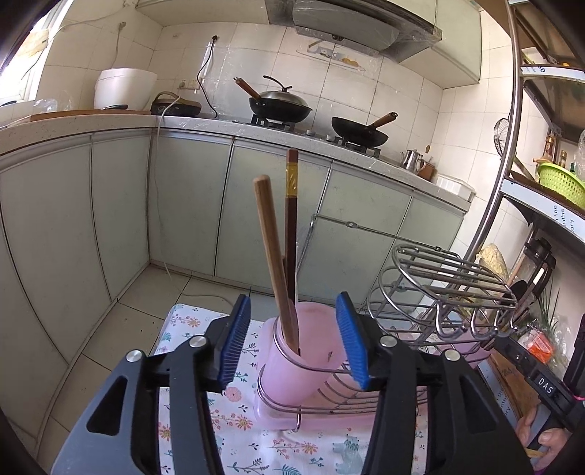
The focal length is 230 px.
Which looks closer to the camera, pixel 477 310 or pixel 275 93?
pixel 477 310

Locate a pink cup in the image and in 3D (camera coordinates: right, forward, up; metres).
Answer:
(296, 351), at (0.003, 0.145, -0.077)

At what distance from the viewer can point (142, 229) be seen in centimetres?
88.6

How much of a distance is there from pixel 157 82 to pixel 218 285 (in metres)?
1.420

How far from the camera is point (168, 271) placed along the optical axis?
102.7 cm

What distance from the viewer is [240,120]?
1.221 meters

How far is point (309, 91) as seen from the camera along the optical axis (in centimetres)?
115.6

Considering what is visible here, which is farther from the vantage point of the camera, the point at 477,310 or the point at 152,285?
the point at 152,285

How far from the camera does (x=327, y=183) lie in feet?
2.831

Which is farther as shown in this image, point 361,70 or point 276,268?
point 361,70

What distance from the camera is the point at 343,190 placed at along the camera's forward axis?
875 millimetres

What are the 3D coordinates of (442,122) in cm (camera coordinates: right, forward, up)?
(102.5, 113.4, 81.7)

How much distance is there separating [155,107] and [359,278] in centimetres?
133.9

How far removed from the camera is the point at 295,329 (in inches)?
5.61

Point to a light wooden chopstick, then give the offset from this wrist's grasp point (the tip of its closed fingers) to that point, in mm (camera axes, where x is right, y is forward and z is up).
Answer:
(272, 252), offset (-9, -22, 29)

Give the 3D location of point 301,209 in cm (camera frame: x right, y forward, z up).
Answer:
(3.5, 91.2, 12.7)

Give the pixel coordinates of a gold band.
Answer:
[292, 182]

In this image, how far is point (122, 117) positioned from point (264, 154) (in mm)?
559

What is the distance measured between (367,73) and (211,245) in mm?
1382

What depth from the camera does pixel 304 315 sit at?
174mm
